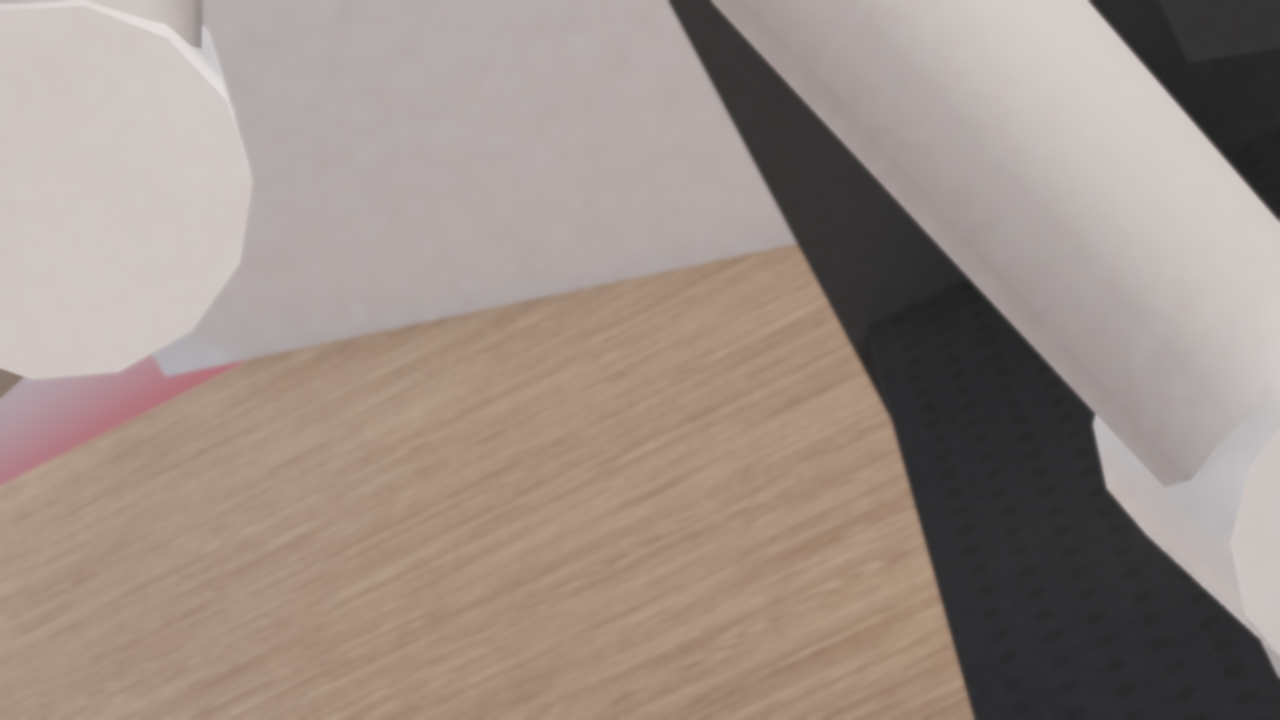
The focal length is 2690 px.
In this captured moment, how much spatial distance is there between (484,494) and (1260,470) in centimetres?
344.1

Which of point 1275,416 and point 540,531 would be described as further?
point 540,531

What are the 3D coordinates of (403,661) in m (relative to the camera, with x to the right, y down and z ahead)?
(-0.318, 0.405, 3.617)

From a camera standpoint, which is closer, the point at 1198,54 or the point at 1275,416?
the point at 1275,416

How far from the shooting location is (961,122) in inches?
21.89

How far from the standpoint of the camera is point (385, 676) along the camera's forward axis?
11.822 ft

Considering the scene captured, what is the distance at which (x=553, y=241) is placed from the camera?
455.6cm

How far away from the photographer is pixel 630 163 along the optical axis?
4355mm

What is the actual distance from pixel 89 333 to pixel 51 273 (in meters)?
0.01

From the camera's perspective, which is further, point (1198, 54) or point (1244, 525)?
point (1198, 54)

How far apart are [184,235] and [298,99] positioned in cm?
418.9

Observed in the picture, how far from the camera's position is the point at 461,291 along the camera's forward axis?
4.75m

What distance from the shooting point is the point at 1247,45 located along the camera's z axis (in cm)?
99.9

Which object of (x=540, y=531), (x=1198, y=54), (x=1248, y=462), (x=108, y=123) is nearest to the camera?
(x=108, y=123)

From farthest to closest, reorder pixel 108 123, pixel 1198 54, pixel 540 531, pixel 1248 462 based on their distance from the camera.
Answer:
1. pixel 540 531
2. pixel 1198 54
3. pixel 1248 462
4. pixel 108 123

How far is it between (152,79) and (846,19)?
0.14 meters

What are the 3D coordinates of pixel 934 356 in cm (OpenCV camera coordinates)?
(14.0, -0.2, 128.0)

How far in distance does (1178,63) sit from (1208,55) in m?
0.29

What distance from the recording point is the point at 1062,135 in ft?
1.84

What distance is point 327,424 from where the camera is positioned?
4.62 metres

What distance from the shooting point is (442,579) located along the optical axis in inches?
149.35

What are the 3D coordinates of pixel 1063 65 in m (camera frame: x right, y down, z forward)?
(0.088, -0.061, 0.558)

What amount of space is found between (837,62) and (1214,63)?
79.1cm
